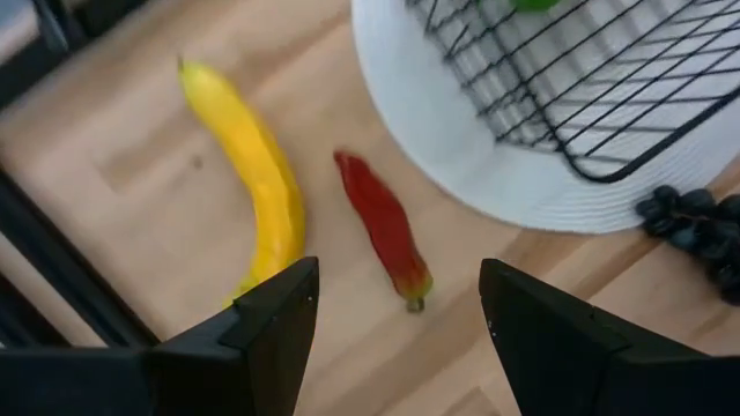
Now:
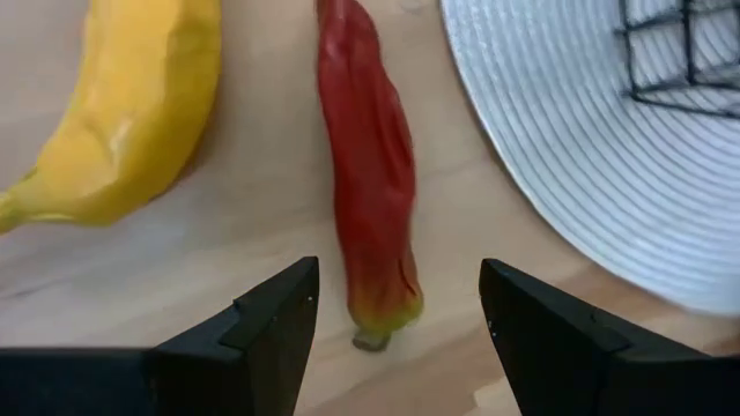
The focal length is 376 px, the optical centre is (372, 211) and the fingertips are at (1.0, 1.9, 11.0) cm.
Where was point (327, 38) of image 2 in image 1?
[345, 176]
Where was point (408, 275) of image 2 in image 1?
[419, 267]
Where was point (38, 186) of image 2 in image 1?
[252, 276]
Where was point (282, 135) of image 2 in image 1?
[339, 220]
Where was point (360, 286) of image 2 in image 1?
[397, 279]
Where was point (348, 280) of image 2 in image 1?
[392, 279]
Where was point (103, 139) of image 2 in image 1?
[270, 250]
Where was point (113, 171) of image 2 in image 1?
[277, 261]
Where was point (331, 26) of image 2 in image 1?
[344, 169]
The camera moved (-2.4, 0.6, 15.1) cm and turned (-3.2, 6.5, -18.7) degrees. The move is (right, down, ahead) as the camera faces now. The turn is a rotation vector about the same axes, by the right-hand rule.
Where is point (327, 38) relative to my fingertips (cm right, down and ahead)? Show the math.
Same point in image 1: (345, 176)
Lens distortion: small
Without the rotation = (345, 176) rotated by (3.2, -6.5, 18.7) degrees = (318, 140)
Parallax in y = 140 - 38 = 102 px
Pixels from centre = 140 - 211 = -71 px
Depth = (focal length * move down - pixels from centre * move ahead) / parallax = (376 * 0.6 - (-71) * 15.1) / 102 = (225.6 - (-1072.1)) / 102 = 1297.7 / 102 = 12.7 cm
Right of the camera = (x - centre x) * depth / focal length = (327 - 372) * 12.7 / 376 = -1.5 cm
Down from the camera = (y - centre y) * depth / focal length = (38 - 211) * 12.7 / 376 = -5.8 cm
From the fingertips = (right, down, depth) - fingertips = (-1.5, -5.8, 12.7) - (1.0, 1.9, 11.0) = (-2.5, -7.7, 1.7) cm
Between the fingers? no
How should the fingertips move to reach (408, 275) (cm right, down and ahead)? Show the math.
Same point in image 1: (419, 267)
Lens distortion: small
Without the rotation = (419, 267) rotated by (3.2, -6.5, 18.7) degrees = (360, 251)
Parallax in x = 360 - 408 = -48 px
Pixels from centre = 360 - 372 = -12 px
Depth = (focal length * move right - pixels from centre * move ahead) / parallax = (376 * (-2.4) - (-12) * 15.1) / (-48) = (-902.4 - (-181.2)) / (-48) = -721.2 / (-48) = 15.0 cm
Right of the camera = (x - centre x) * depth / focal length = (408 - 372) * 15.0 / 376 = 1.4 cm
Down from the camera = (y - centre y) * depth / focal length = (275 - 211) * 15.0 / 376 = 2.6 cm
From the fingertips = (right, down, depth) - fingertips = (1.4, 2.6, 15.0) - (1.0, 1.9, 11.0) = (0.4, 0.7, 4.0) cm
Between the fingers? no
